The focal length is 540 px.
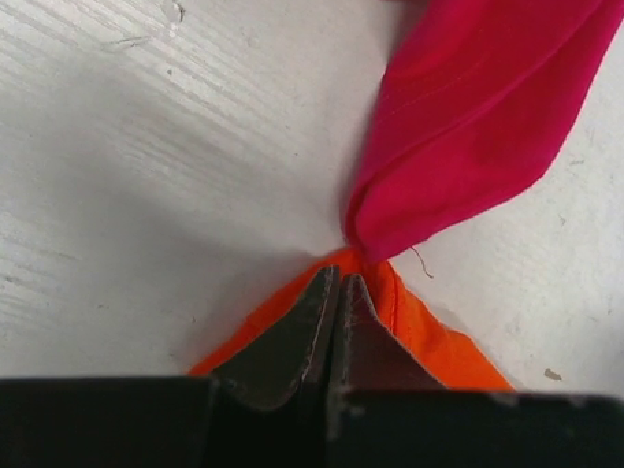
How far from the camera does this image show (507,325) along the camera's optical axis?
0.681 feet

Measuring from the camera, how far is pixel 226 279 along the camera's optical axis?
0.158 m

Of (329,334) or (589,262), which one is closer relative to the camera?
(329,334)

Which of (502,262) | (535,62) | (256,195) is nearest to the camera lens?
(535,62)

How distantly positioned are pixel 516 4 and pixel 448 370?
0.121 metres

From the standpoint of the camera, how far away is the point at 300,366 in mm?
83

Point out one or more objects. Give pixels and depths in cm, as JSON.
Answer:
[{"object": "magenta pink t-shirt", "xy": [498, 69], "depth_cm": 14.2}]

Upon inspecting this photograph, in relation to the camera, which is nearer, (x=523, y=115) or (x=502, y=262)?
(x=523, y=115)

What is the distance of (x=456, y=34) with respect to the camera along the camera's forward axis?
144 millimetres

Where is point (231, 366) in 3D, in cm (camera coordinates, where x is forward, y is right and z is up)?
(8.4, -1.2, -2.0)

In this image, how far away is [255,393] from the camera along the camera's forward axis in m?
0.071

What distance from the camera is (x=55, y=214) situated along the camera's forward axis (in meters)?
0.138

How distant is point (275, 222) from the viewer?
0.526ft

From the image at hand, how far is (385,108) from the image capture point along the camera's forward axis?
0.159 meters

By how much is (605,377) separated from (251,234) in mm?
187

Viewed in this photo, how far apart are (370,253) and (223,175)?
0.050 m

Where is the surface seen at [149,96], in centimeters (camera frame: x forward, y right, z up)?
(14.0, -4.1, 3.5)
